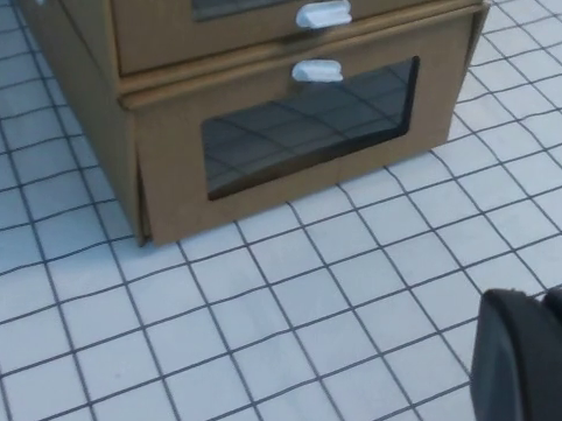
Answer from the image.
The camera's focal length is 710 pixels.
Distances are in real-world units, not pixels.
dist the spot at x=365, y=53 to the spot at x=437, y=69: 3.1 inches
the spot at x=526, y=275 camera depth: 21.2 inches
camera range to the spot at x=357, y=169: 22.9 inches
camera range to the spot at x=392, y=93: 21.5 inches
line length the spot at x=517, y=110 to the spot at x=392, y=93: 6.6 inches
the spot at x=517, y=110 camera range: 25.7 inches
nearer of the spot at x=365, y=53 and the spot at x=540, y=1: The spot at x=365, y=53
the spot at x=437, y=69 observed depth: 21.4 inches
